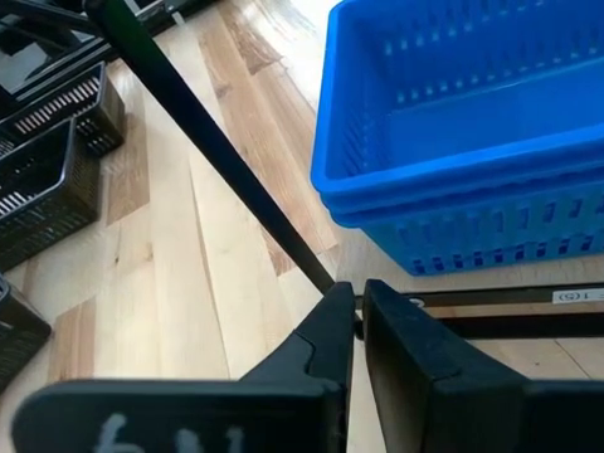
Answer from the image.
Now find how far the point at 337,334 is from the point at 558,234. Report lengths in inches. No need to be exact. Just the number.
4
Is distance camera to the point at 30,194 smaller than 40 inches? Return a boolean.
True
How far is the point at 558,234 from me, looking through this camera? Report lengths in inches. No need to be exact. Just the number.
5
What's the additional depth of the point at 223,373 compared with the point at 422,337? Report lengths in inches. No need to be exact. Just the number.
7
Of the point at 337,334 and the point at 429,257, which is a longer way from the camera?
point at 429,257
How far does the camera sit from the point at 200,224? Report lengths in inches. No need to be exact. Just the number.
13
